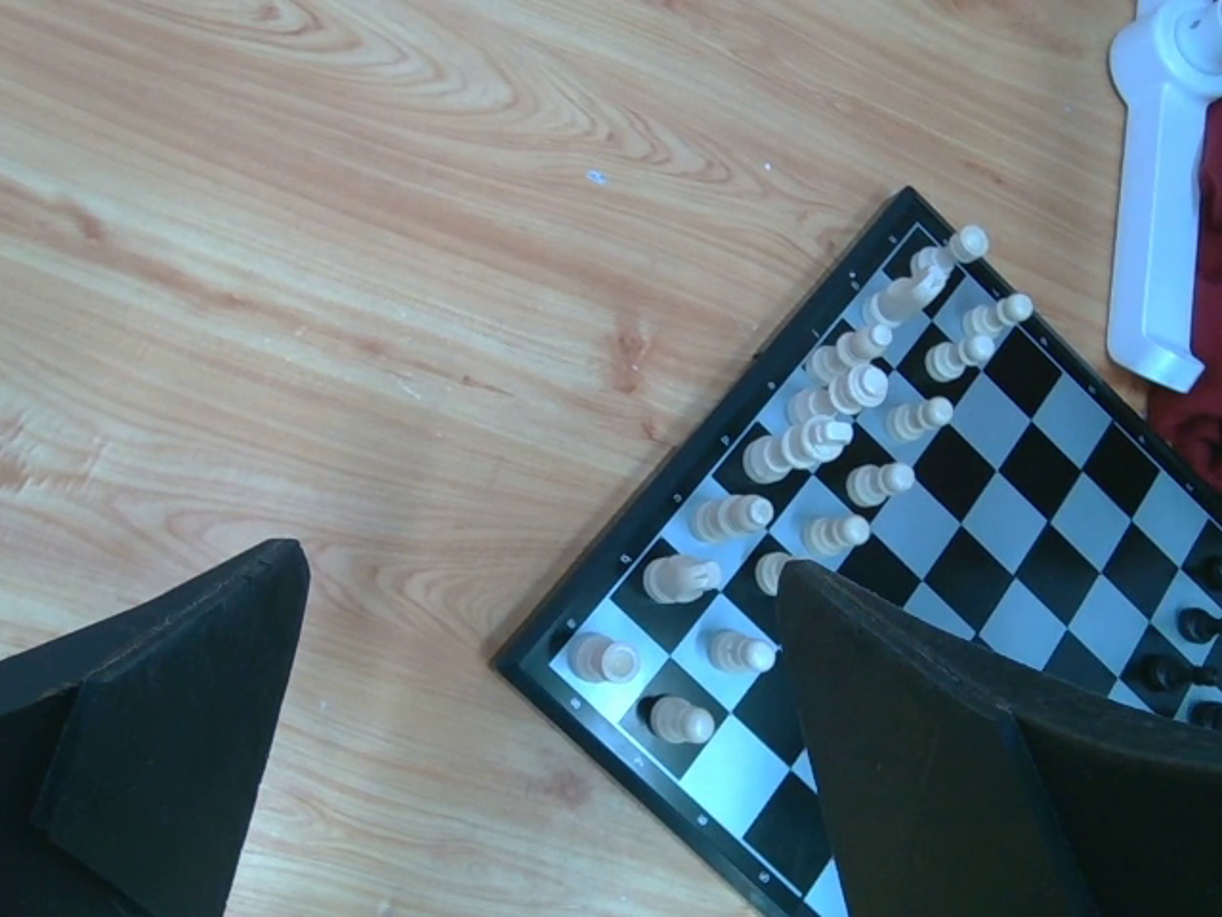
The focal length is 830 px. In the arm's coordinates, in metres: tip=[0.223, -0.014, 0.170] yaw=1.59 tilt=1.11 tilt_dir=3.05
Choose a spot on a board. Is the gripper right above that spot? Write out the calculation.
Board: pixel (1041, 545)
Where the gripper would land: (443, 612)
Offset right in the picture: about 0.251 m
Offset up in the picture: about 0.034 m
Picture right, in the arm's axes = (cos(yaw), sin(yaw)) = (cos(1.59), sin(1.59)) = (-0.019, 1.000)
Picture up, in the arm's axes = (-sin(yaw), cos(yaw)) = (-1.000, -0.019)
Move = offset right * picture right + offset up * picture up = 0.251 * (-0.019, 1.000) + 0.034 * (-1.000, -0.019) = (-0.039, 0.250) m
Target = tip + move = (0.223, -0.014) + (-0.039, 0.250) = (0.184, 0.236) m
Length of the move = sqrt((-0.039)^2 + 0.250^2) = 0.253 m
Lined up (within 0.02 m)? 0.253 >= 0.02, so no
